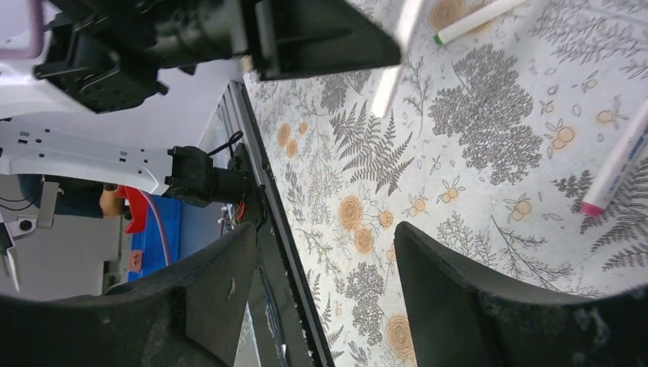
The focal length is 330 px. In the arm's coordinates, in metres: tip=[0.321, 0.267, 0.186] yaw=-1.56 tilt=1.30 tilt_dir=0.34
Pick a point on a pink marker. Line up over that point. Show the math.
Pink marker: at (622, 160)
Spot straight below the gripper: (501, 249)
Gap right in the picture: about 0.085 m
Gap up in the picture: about 0.049 m
Picture right, in the arm's axes = (cos(yaw), sin(yaw)) = (cos(-1.56), sin(-1.56)) = (0.011, -1.000)
Picture up, in the arm's axes = (-sin(yaw), cos(yaw)) = (1.000, 0.011)
Move = gap right * picture right + gap up * picture up = 0.085 * (0.011, -1.000) + 0.049 * (1.000, 0.011) = (0.050, -0.084) m
Goal = tip + move = (0.321, 0.267) + (0.050, -0.084) = (0.371, 0.183) m
Length of the move = sqrt(0.050^2 + (-0.084)^2) = 0.098 m
Lined up to begin with (within 0.02 m)? 0.098 >= 0.02, so no
